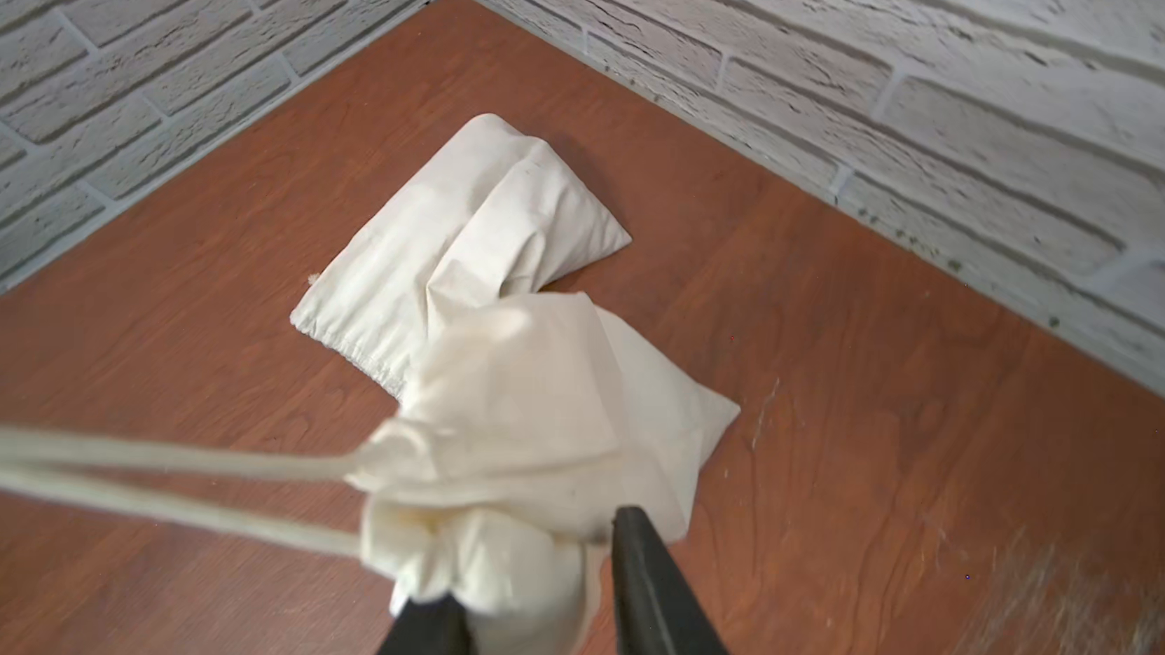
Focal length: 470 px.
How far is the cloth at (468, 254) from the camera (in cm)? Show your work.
True size: about 22.8 cm
Edges: (351, 361), (566, 165)
Size in the image = sqrt((566 - 351)^2 + (361 - 165)^2) = 291 px
Distance from the camera = focal length * true size / size in the image = 470 * 22.8 / 291 = 36.8 cm
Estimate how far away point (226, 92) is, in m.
0.609
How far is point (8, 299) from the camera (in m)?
0.489
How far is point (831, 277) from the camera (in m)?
0.391
